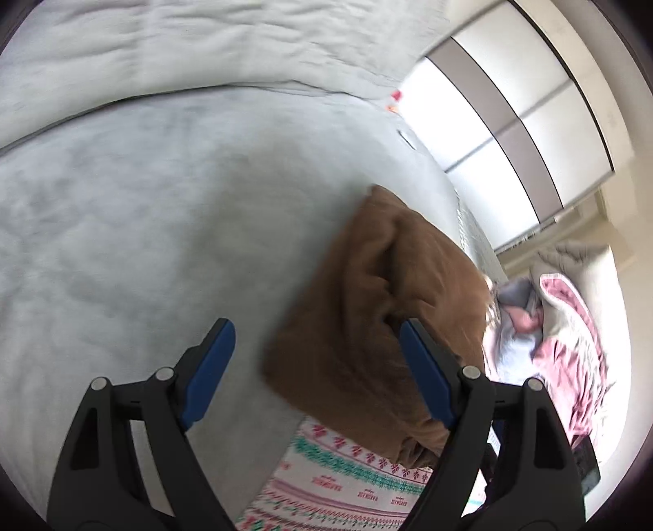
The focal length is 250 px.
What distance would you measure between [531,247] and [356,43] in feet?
12.320

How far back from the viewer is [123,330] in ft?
0.418

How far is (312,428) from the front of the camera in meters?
0.186

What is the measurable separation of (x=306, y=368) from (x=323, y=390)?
2.4 cm

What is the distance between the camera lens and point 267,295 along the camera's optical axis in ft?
0.731

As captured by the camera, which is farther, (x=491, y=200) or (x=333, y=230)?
(x=491, y=200)

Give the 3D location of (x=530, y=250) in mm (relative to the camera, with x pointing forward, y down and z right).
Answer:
(2604, -95, 3057)

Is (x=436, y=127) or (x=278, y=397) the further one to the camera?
(x=436, y=127)

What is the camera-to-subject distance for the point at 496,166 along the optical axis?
1.511 metres

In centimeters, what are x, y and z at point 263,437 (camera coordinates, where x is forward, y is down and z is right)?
(15.8, 14.3, -4.1)

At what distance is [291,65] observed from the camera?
0.984ft

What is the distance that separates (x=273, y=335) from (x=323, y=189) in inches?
8.61

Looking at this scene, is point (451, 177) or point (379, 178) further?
point (451, 177)

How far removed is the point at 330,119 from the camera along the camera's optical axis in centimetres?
47.1

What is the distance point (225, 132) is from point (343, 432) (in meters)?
0.335

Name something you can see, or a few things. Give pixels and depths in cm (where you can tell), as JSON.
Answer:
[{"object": "wardrobe", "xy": [527, 135]}, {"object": "wide bed", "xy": [134, 228], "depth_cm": 15.6}, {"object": "brown garment", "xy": [378, 326], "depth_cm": 17.3}]

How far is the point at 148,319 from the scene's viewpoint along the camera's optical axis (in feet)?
0.472

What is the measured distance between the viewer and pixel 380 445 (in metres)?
0.192
